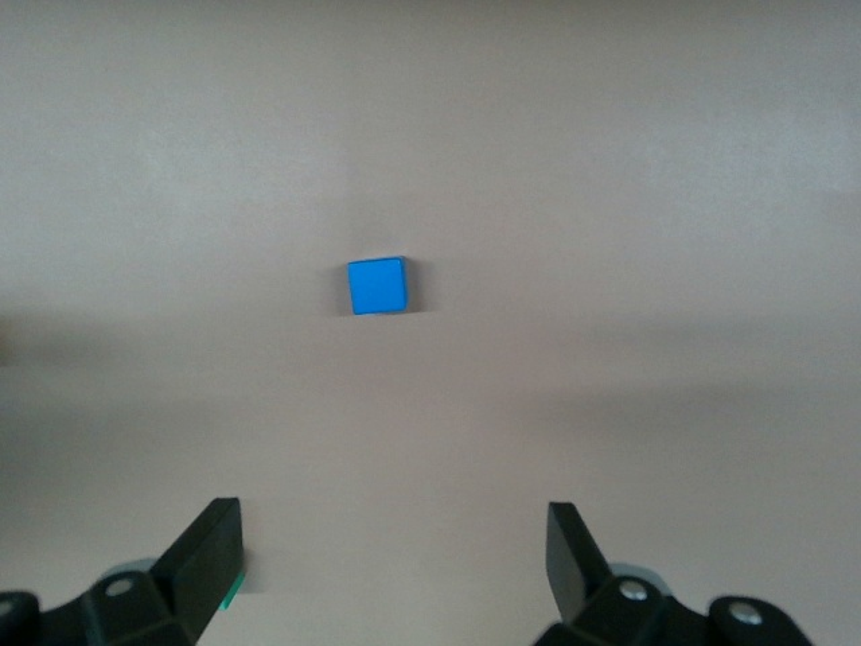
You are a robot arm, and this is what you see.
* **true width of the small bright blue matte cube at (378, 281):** 5 centimetres
